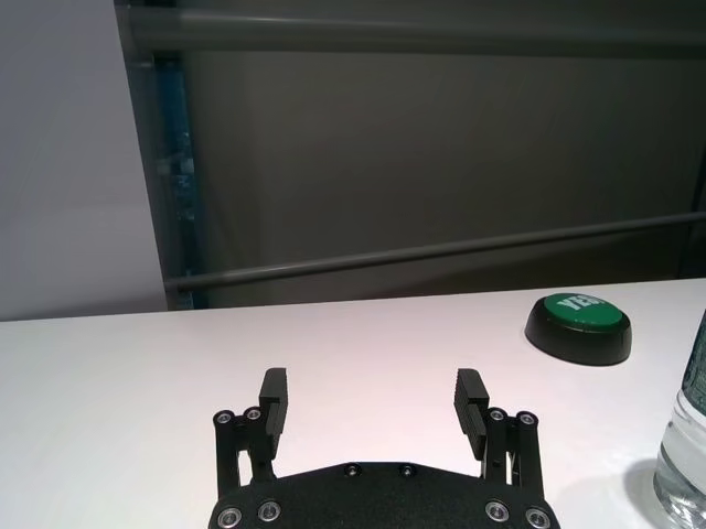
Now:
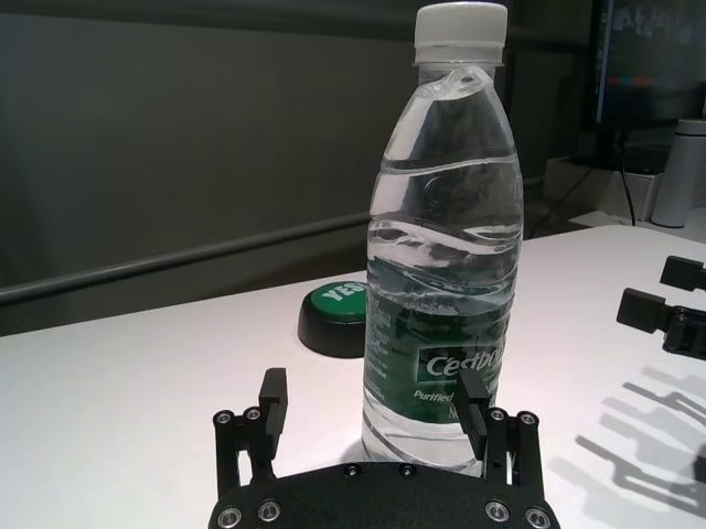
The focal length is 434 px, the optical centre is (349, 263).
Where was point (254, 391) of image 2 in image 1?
[496, 379]
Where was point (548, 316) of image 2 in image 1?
out of view
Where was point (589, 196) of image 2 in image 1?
out of view
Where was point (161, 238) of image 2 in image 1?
[352, 239]
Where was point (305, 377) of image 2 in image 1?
[542, 375]
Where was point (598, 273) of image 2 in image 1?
out of view
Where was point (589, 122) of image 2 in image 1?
out of view
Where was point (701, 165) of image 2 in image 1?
out of view
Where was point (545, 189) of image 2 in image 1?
out of view
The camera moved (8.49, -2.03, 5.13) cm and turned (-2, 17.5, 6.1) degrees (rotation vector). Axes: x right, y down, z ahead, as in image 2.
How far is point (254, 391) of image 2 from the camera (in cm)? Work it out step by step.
In image 1: (496, 379)
Lens distortion: small
With the camera's turn undone = (496, 379) rotated by (2, -17.5, -6.1) degrees = (368, 348)
Parallax in x = 368 - 254 = 114 px
Pixels from centre = 368 - 349 = 19 px
Depth = (focal length * move right - pixels from centre * move ahead) / parallax = (434 * 8.49 - 19 * 5.13) / 114 = (3684.66 - 97.47) / 114 = 3587.19 / 114 = 31.5 cm
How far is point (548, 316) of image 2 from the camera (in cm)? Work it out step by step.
In image 1: out of view, so can't triangulate
Estimated depth ≈ 40.8 cm
